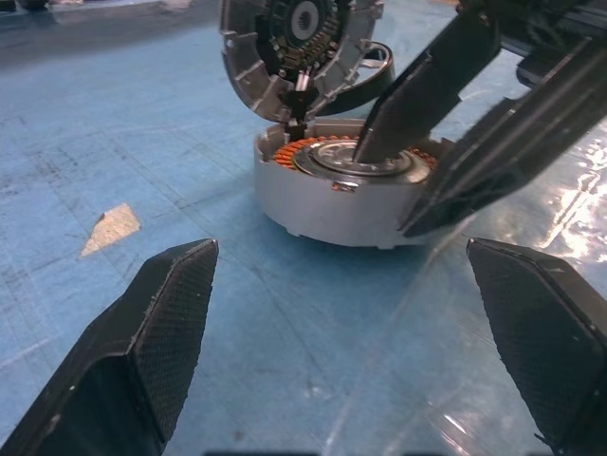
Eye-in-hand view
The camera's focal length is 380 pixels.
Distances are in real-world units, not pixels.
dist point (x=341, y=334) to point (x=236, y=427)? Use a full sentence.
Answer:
The direct distance between point (x=341, y=334) and point (x=236, y=427) works out to 45 millimetres.
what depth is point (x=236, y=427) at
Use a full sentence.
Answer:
The distance from the camera to point (x=236, y=427) is 107 millimetres.
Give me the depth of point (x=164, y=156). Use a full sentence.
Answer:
From where the picture was taken, point (x=164, y=156) is about 225 millimetres away.
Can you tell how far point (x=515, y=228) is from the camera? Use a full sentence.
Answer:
Point (x=515, y=228) appears at a camera distance of 173 millimetres.
